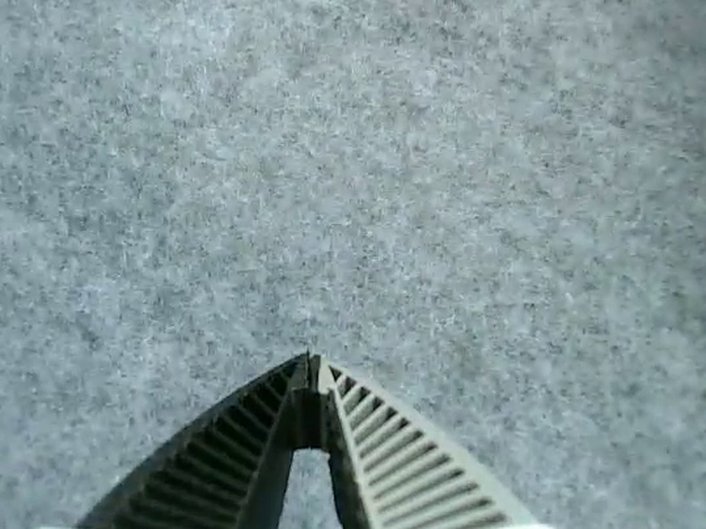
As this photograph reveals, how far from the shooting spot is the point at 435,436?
3.83 inches

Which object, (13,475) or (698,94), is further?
(698,94)

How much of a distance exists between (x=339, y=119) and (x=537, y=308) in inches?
2.89

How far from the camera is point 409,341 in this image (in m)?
0.15

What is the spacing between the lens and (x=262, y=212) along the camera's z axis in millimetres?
156

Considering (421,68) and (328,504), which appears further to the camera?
(421,68)

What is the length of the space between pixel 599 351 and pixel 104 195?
134mm

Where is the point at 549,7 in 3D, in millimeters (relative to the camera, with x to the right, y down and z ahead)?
(58, -76, 178)

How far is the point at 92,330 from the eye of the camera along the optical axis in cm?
14.5

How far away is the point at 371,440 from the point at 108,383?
0.253 ft

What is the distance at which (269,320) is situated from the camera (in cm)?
14.9

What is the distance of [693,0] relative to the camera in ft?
0.60

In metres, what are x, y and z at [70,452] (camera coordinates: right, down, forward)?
(-0.067, 0.044, 0.138)

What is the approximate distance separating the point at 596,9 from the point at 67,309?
171 mm

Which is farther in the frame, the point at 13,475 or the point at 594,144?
the point at 594,144

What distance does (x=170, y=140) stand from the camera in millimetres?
159

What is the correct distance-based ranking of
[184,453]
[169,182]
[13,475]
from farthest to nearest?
[169,182]
[13,475]
[184,453]

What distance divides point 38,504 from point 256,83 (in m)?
0.12

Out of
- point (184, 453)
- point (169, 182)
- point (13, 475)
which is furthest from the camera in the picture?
point (169, 182)

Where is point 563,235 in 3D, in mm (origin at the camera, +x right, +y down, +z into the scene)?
(57, -8, 160)

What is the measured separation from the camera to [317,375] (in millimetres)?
120

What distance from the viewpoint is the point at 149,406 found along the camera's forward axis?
14.2 centimetres

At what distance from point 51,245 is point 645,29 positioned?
0.18 meters
